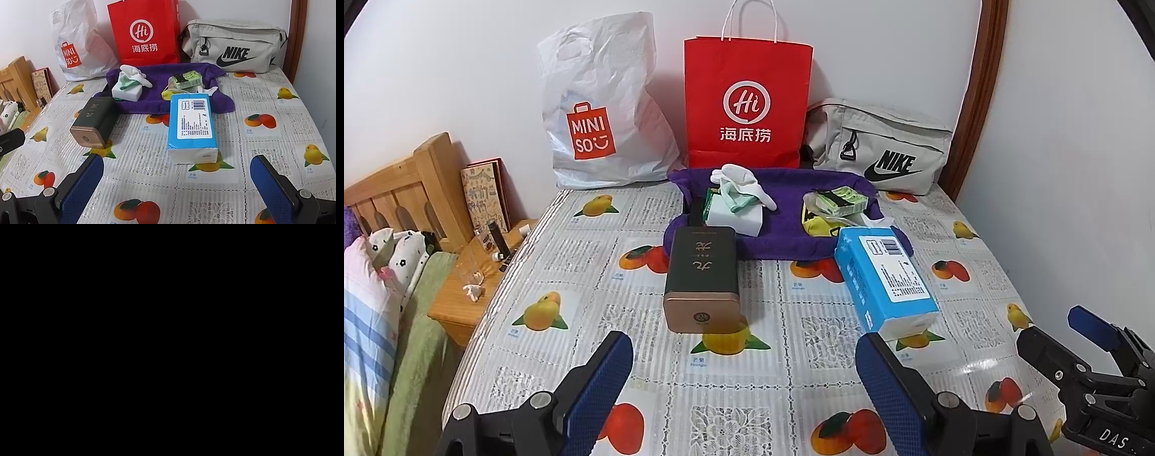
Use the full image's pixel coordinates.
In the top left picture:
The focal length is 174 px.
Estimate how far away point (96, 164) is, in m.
0.097
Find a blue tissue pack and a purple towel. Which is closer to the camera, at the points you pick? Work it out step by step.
Blue tissue pack: at (192, 124), depth ~ 33.3 cm
Purple towel: at (162, 101), depth ~ 42.9 cm
Compare the depths: 33.3 < 42.9
Closer to the camera: blue tissue pack
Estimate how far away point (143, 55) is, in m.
0.613
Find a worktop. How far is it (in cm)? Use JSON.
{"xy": [202, 218], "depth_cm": 24.2}
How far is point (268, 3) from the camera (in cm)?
54.5
